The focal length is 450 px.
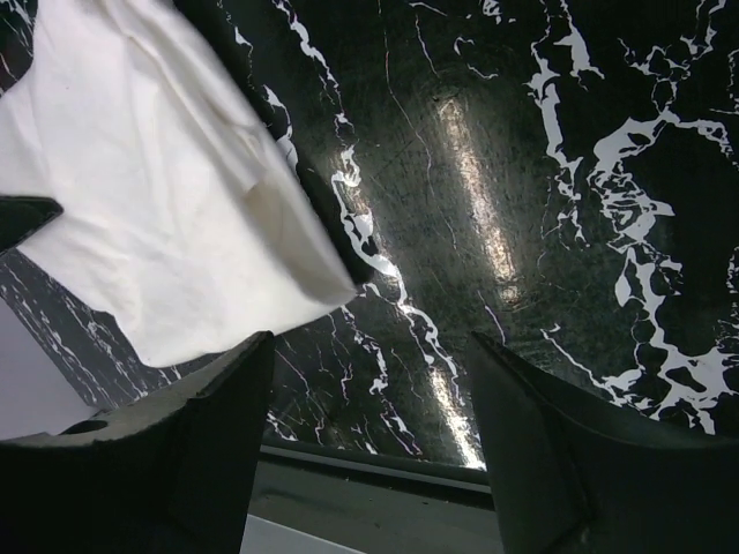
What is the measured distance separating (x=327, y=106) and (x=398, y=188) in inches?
2.23

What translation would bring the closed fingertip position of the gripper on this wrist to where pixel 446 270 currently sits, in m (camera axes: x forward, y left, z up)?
(0.102, -0.042, 0.026)

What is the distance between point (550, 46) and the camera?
6.80 inches

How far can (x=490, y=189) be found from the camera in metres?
0.215

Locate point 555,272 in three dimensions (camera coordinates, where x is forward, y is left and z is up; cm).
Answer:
(22.0, -8.9, 0.4)

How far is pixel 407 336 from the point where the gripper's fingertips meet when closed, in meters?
0.147

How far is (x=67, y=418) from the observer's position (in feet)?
2.587

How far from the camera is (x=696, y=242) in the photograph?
18.2 cm

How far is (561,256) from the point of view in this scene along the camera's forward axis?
8.43 inches

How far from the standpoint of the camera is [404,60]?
0.204 meters

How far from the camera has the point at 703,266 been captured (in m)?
0.186

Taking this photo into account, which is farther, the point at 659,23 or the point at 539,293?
the point at 539,293

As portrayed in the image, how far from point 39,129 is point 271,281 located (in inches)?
8.17

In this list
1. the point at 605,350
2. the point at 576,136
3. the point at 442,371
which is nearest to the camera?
the point at 576,136

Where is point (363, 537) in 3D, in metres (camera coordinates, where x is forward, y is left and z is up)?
(0.476, 0.012, -0.271)

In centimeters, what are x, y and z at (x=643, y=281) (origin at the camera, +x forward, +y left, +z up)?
(20.1, -12.1, 0.0)

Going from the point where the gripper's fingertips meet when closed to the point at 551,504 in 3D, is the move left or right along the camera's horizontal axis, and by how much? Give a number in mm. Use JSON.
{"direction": "right", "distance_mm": 33}

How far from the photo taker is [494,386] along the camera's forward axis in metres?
0.114

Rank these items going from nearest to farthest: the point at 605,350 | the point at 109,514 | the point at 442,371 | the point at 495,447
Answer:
the point at 109,514, the point at 495,447, the point at 605,350, the point at 442,371

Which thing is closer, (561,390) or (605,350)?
(561,390)

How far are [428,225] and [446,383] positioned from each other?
0.114 m

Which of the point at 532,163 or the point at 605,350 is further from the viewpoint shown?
the point at 605,350

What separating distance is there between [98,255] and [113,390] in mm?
385

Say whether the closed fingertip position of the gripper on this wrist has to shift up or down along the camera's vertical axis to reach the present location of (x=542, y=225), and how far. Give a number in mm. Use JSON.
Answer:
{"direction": "up", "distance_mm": 46}

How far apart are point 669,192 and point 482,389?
0.121 meters

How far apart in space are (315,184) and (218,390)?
0.189 metres

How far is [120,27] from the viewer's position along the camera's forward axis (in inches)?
9.56
